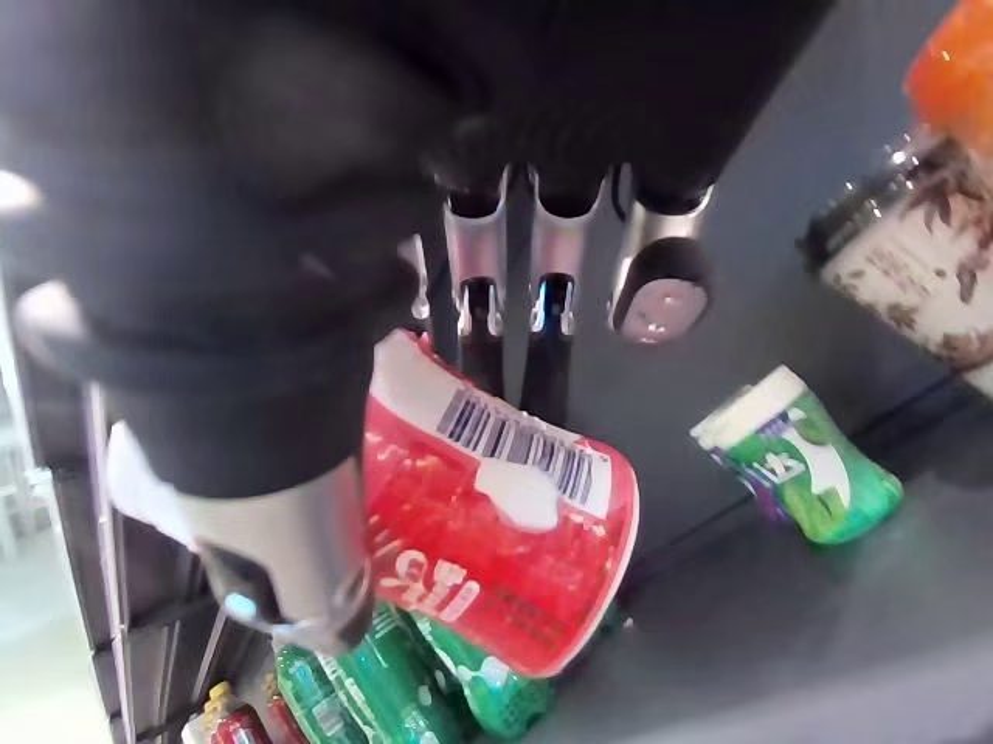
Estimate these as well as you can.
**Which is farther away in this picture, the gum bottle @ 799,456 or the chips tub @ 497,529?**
The gum bottle is further away.

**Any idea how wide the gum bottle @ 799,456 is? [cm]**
Roughly 6.4 centimeters.

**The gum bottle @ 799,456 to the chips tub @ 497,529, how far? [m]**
About 0.257 meters.

